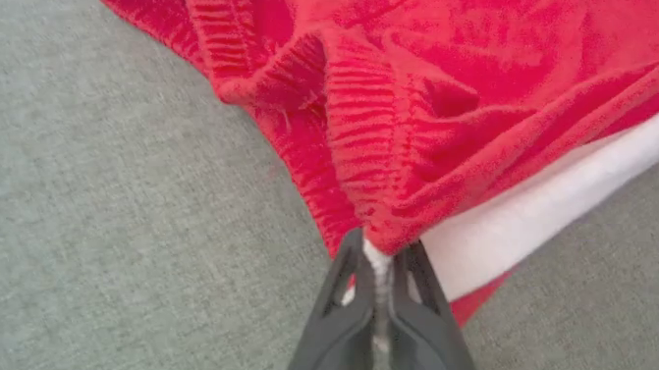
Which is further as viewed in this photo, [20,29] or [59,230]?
[20,29]

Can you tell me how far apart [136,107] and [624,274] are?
18.8 cm

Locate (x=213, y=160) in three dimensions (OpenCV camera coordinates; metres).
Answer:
(-0.039, -0.008, 0.172)

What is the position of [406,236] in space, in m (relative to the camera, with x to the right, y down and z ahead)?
(0.015, 0.010, 0.096)

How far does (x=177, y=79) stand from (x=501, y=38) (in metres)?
0.133

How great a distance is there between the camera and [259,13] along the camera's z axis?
0.602ft

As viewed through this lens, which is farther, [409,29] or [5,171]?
[409,29]

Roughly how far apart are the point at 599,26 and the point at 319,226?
17.0cm

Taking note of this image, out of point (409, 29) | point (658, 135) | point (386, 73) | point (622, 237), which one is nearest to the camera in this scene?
point (386, 73)

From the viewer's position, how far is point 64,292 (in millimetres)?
146

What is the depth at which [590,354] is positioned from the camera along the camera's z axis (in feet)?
0.505

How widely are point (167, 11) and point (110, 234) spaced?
3.57 inches

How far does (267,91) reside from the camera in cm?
15.1

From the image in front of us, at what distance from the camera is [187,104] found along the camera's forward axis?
18.2 centimetres

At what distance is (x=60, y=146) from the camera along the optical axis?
168 millimetres

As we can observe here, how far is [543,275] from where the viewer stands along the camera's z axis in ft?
0.543

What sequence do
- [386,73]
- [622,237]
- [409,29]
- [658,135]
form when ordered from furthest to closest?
[409,29] → [622,237] → [658,135] → [386,73]

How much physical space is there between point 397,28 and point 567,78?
7.4cm

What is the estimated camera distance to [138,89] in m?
0.183

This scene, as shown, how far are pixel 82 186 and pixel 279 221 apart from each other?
0.061 metres

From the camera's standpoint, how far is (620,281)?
0.549ft

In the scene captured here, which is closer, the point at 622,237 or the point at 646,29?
the point at 622,237

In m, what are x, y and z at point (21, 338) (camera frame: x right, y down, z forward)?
(-0.083, 0.042, 0.140)
